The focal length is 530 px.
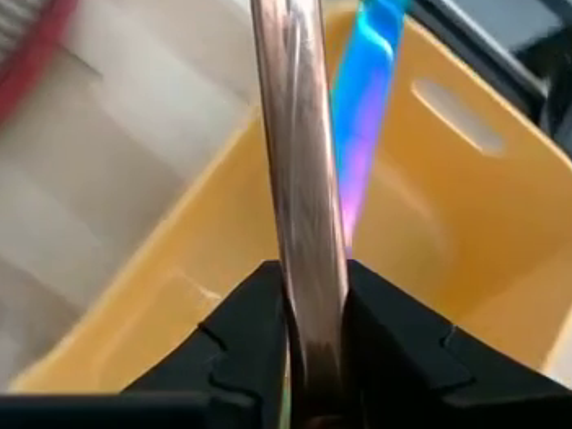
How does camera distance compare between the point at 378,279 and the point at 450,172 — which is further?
the point at 450,172

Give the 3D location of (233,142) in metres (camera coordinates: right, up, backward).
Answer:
(-0.020, 0.027, -0.199)

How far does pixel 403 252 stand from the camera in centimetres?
26.9

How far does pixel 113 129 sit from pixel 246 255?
0.274 ft

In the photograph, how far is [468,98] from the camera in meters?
0.21

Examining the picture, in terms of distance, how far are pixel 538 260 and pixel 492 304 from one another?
0.03 metres

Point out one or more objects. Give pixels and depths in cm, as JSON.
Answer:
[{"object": "orange bin", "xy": [471, 234], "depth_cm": 26.3}]

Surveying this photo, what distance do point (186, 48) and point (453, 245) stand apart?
16.5 centimetres

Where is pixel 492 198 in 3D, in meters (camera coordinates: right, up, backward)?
(0.093, 0.007, -0.241)

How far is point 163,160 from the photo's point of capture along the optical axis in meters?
0.24

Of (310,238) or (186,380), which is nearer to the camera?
(186,380)

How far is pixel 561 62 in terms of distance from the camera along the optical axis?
0.29 metres

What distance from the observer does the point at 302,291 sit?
8.5 centimetres

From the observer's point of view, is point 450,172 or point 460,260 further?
point 460,260

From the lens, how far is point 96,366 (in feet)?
0.71

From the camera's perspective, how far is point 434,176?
25.9cm

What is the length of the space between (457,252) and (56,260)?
190 millimetres

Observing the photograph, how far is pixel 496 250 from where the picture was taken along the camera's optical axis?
250mm
